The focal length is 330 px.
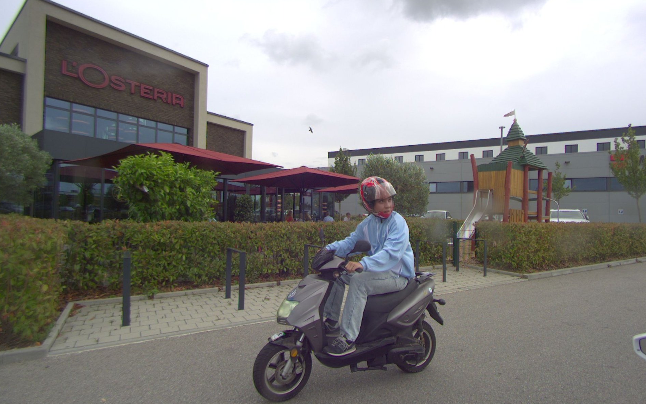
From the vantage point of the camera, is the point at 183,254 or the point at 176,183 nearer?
the point at 183,254

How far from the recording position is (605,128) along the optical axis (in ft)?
173

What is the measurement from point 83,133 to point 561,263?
49.8 ft

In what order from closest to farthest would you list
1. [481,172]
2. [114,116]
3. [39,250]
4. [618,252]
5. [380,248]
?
1. [380,248]
2. [39,250]
3. [618,252]
4. [481,172]
5. [114,116]

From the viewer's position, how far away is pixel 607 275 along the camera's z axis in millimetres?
7574

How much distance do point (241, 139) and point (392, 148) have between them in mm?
51624

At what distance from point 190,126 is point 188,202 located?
565 inches

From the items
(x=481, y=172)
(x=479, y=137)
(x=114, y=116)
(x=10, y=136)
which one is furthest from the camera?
(x=479, y=137)

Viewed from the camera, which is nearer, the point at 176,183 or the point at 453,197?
the point at 176,183

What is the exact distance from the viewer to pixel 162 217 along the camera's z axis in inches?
251

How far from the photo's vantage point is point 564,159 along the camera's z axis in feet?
101

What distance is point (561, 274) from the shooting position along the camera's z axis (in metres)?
7.58

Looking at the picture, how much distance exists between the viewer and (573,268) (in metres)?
8.44

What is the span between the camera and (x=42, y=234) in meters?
3.65

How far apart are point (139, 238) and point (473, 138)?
65490 millimetres

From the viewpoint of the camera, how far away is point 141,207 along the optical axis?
6379 mm

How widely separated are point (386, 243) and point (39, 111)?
55.6ft

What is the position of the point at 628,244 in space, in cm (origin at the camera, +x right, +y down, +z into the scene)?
(1004, 134, 1097)

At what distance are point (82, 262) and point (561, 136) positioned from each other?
67.5 metres

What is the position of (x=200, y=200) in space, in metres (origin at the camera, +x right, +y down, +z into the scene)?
(-2.50, -0.03, 6.81)

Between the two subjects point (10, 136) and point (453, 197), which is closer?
point (10, 136)

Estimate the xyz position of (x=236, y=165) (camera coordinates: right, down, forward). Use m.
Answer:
(-2.95, -1.19, 11.41)

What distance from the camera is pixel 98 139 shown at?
38.9 ft
